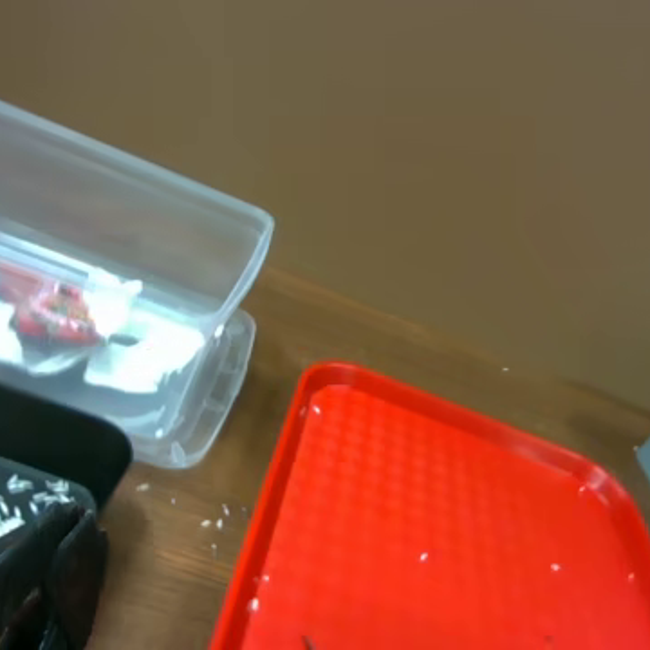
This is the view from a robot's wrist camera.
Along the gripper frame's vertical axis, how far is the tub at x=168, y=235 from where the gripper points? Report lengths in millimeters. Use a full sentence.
In the gripper's own frame, the vertical correction needed to align with the tub at x=168, y=235 is 64 mm down.
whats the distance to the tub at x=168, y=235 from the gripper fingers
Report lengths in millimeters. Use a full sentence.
The tub at x=168, y=235 lies roughly 408 mm from the fingertips.
